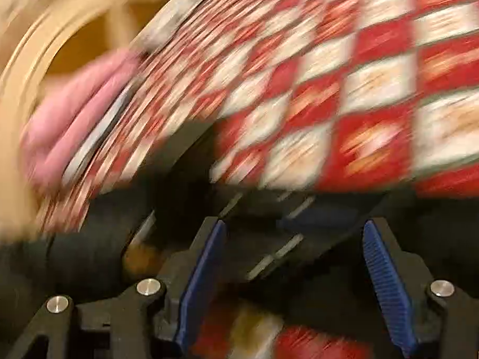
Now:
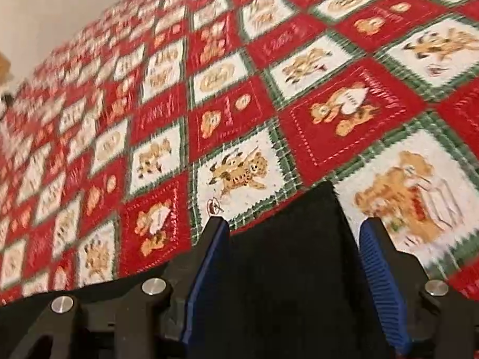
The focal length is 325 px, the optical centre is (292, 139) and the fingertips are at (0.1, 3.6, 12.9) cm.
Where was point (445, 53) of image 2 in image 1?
out of view
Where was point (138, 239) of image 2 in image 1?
[350, 152]
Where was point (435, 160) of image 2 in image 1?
out of view
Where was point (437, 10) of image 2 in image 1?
out of view
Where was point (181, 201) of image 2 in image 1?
[401, 131]
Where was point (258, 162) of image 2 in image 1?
out of view
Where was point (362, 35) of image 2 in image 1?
out of view
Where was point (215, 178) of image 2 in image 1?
[438, 119]
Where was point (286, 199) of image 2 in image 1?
out of view
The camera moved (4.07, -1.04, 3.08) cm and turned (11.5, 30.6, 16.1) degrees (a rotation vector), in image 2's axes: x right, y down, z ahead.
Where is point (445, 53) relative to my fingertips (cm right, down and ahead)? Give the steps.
Same point in image 1: out of view, so can't triangulate
Depth ≈ 22.6 cm
Right of the camera ≈ 11.9 cm
Down from the camera ≈ -6.7 cm
From the fingertips = (right, down, depth) − fingertips = (11.9, -6.7, 22.6) − (0.1, 3.6, 12.9) = (11.8, -10.3, 9.7) cm
Is that point where the fingertips would close? no
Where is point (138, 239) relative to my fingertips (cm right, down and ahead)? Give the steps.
Same point in image 1: (350, 152)
Lens distortion: too large to triangulate
Depth ≈ 26.6 cm
Right of the camera ≈ -14.2 cm
Down from the camera ≈ 9.3 cm
From the fingertips = (right, down, depth) − fingertips = (-14.2, 9.3, 26.6) − (0.1, 3.6, 12.9) = (-14.3, 5.7, 13.7) cm
Is that point where the fingertips would close? no
